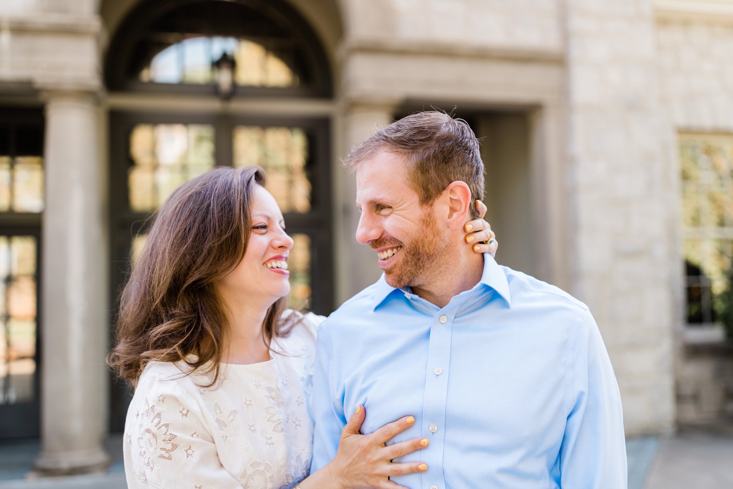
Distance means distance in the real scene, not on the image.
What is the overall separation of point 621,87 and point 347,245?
339 cm

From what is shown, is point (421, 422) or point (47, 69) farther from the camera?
point (47, 69)

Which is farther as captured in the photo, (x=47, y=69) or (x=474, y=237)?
(x=47, y=69)

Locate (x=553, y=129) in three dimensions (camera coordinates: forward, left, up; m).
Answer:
(6.02, -1.94, 1.19)

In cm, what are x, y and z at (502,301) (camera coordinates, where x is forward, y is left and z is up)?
(161, -38, -16)

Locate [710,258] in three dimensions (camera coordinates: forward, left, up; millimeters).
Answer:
(6873, -4088, -164)

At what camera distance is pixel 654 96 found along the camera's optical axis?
246 inches

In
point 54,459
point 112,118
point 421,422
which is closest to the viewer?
point 421,422

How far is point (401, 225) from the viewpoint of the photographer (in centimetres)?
164

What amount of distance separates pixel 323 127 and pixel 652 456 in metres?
4.80

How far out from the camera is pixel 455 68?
5.70 meters

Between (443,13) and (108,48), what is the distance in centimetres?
360

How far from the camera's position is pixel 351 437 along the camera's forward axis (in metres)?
1.61

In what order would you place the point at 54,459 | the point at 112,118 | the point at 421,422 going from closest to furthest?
the point at 421,422 < the point at 54,459 < the point at 112,118

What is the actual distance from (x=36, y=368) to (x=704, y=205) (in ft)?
25.8

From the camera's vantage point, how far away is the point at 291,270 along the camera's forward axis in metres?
6.74

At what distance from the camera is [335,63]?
267 inches

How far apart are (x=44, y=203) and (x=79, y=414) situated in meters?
1.83

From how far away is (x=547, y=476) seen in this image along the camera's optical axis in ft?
4.89

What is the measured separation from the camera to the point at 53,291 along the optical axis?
16.0 ft

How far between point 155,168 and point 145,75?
1.04 metres

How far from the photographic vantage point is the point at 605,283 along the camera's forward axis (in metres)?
5.93

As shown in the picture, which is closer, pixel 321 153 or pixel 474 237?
pixel 474 237
